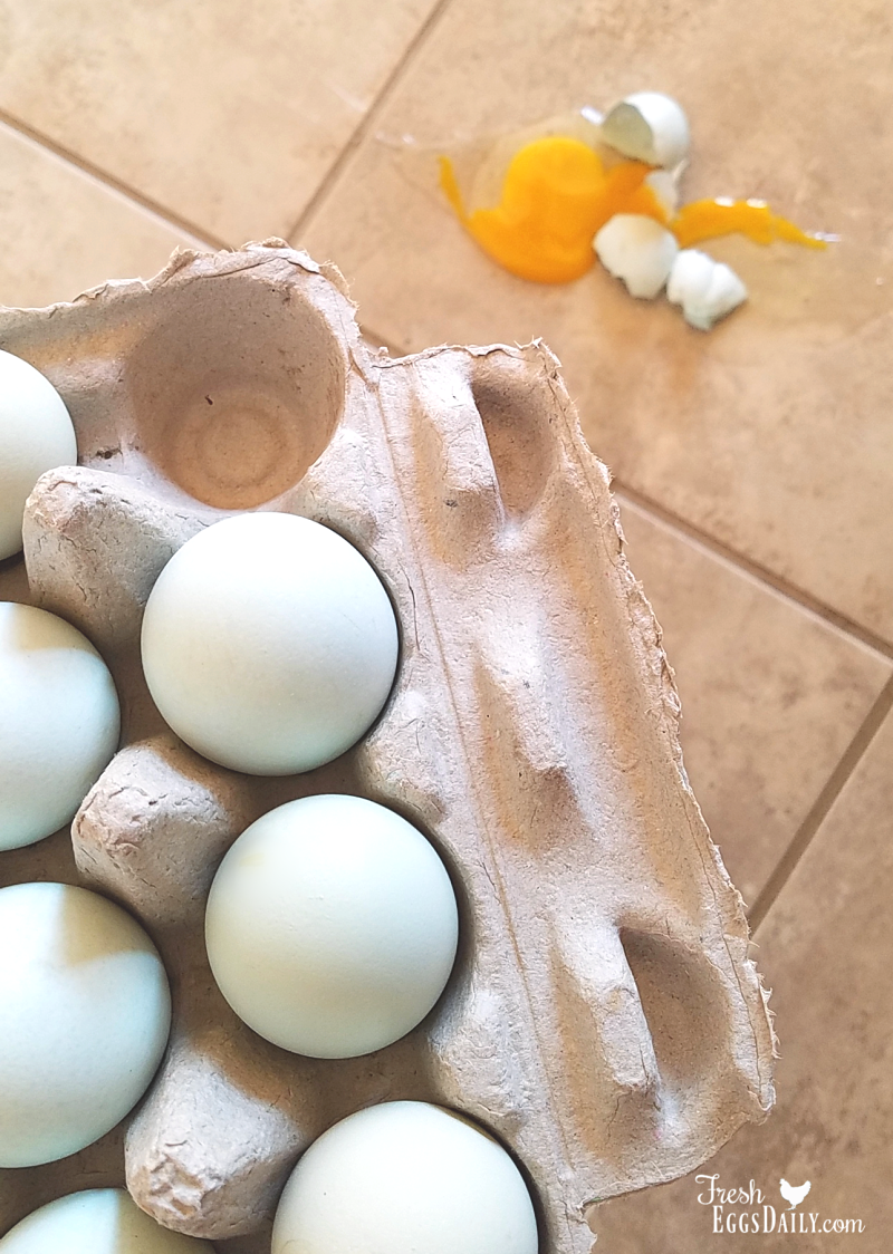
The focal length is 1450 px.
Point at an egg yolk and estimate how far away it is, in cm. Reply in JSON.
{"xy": [584, 203], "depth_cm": 57.2}
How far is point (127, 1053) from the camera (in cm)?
35.3
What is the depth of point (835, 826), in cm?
54.1
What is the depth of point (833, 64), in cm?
58.5
